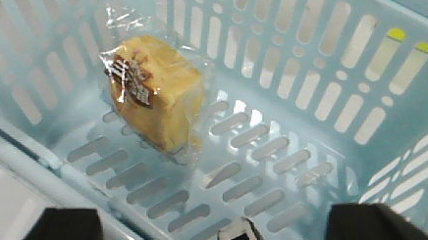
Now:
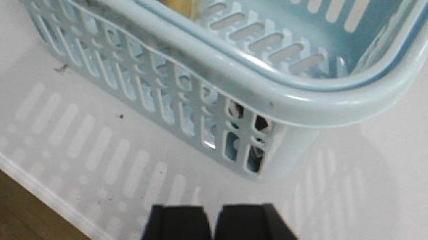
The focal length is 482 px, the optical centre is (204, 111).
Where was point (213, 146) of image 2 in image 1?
out of view
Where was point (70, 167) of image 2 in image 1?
out of view
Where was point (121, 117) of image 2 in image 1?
out of view
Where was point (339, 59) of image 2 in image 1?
[349, 169]
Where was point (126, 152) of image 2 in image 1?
out of view
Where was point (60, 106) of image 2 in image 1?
hidden
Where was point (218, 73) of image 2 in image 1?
out of view
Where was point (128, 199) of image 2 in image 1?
out of view
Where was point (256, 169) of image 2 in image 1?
out of view
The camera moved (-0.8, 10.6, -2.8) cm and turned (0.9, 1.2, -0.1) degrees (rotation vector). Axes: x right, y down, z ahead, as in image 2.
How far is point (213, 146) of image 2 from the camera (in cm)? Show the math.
Same point in image 1: out of view, so can't triangulate
Depth by eye ≈ 38.0 cm
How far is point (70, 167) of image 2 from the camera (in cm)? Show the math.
Same point in image 1: out of view, so can't triangulate
Depth by eye ≈ 39.6 cm
